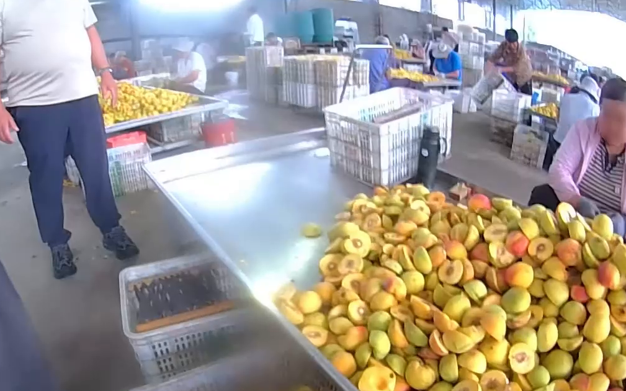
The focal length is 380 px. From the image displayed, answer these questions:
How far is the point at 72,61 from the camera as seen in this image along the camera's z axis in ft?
4.28

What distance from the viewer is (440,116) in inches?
66.44

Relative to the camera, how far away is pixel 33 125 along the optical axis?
1278 millimetres

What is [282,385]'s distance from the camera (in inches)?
39.65

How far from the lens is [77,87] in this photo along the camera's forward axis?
1.35 meters

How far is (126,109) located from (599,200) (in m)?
3.46

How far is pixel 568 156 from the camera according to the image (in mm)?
1409

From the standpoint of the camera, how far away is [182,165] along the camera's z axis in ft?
6.07

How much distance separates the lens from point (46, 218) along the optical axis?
4.926ft

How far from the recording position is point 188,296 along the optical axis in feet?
3.63

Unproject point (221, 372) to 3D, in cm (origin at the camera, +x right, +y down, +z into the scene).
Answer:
(-22.7, 45.7, 88.7)

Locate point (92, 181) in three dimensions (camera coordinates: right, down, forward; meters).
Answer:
(-1.003, -0.082, 1.536)

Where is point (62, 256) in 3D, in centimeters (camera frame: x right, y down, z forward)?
(-123.6, 28.7, 158.2)
